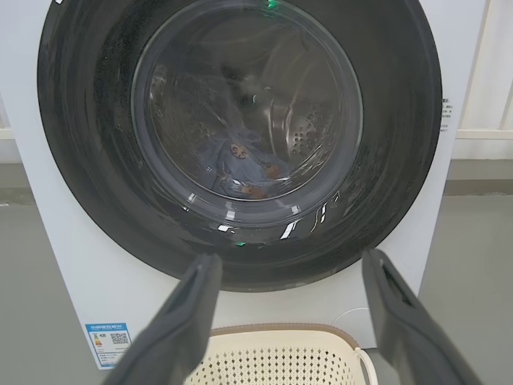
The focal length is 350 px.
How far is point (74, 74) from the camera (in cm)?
36.5
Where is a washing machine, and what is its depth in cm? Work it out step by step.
Location: (230, 77)
Opposite edges: (22, 157), (449, 157)
Span in the image = 449 - 22 = 427 px
Actual span ≈ 55.5 cm
Distance from the camera = focal length · actual span / span in the image = 350 · 55.5 / 427 = 45.5 cm
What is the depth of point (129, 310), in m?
0.544
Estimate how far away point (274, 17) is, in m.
0.397
